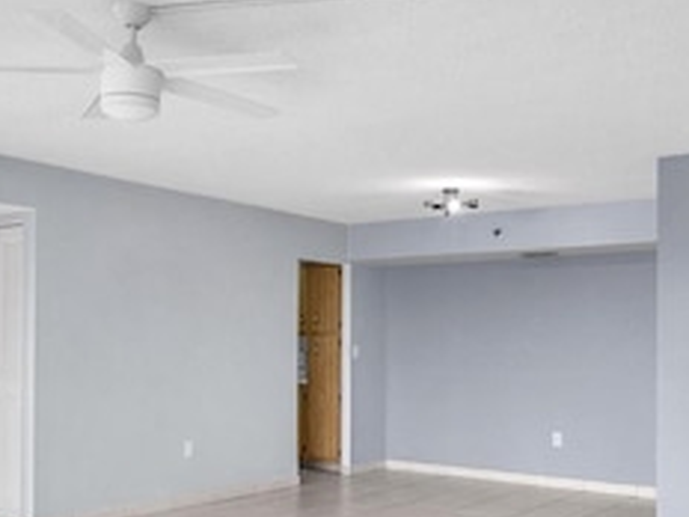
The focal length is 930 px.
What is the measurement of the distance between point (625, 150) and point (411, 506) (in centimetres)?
317

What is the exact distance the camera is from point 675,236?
555cm

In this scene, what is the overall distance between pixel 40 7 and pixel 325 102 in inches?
60.9

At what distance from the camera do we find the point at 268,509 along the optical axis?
685 cm

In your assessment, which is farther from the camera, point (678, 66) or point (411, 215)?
point (411, 215)

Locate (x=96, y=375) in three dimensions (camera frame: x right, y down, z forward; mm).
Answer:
(-1699, 815, 6281)

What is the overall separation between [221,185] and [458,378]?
10.8 ft

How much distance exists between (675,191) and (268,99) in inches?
101

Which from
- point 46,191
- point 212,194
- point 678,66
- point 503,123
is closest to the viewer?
point 678,66

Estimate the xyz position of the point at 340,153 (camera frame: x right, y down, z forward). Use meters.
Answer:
(-0.03, -0.60, 5.62)

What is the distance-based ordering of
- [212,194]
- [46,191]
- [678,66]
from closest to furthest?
[678,66] < [46,191] < [212,194]

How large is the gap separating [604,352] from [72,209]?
461 centimetres

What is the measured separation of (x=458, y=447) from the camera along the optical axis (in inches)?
347

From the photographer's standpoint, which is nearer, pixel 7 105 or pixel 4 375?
pixel 7 105

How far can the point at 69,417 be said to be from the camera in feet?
19.9

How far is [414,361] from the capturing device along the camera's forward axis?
9.13m

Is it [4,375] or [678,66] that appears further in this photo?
[4,375]

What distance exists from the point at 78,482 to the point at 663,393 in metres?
3.79

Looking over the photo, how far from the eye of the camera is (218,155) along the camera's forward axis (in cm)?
577

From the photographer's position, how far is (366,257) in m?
8.72

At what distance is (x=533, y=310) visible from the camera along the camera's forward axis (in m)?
8.52

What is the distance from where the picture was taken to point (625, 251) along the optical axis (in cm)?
795

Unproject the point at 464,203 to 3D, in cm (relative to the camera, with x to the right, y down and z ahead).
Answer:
(92, -39, 730)
